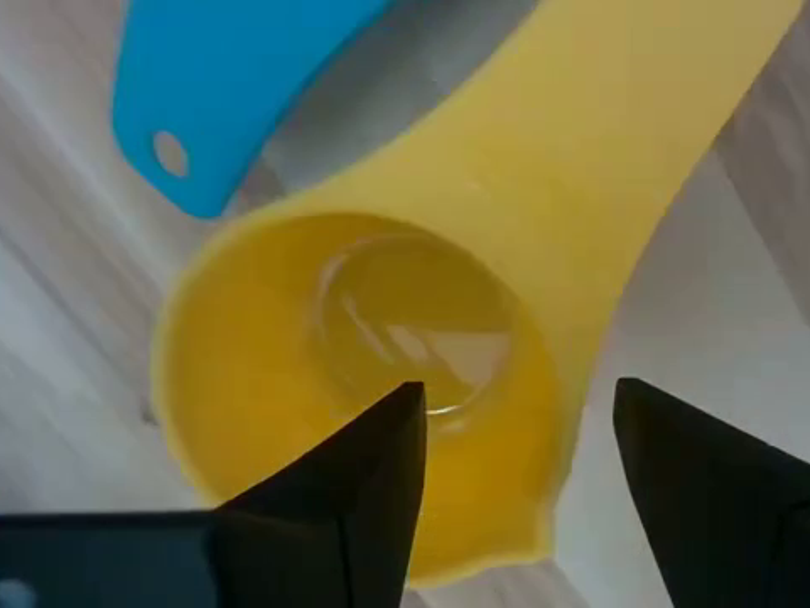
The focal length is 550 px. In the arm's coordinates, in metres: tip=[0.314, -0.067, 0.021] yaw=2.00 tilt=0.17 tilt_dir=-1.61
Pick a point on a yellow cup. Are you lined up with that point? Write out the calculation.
Yellow cup: pixel (432, 272)
Going straight down, the gripper lands at: (526, 364)
Gap right in the picture ~ -0.023 m
Gap up in the picture ~ 0.019 m
Picture right, in the arm's axes = (cos(yaw), sin(yaw)) = (cos(2.00), sin(2.00)) = (-0.416, 0.909)
Picture up, in the arm's axes = (-sin(yaw), cos(yaw)) = (-0.909, -0.416)
Move = gap right * picture right + gap up * picture up = -0.023 * (-0.416, 0.909) + 0.019 * (-0.909, -0.416) = (-0.008, -0.029) m
Goal = tip + move = (0.314, -0.067) + (-0.008, -0.029) = (0.306, -0.096) m
Length of the move = sqrt((-0.008)**2 + (-0.029)**2) = 0.030 m
Lined up (within 0.02 m)? 0.030 >= 0.02, so no
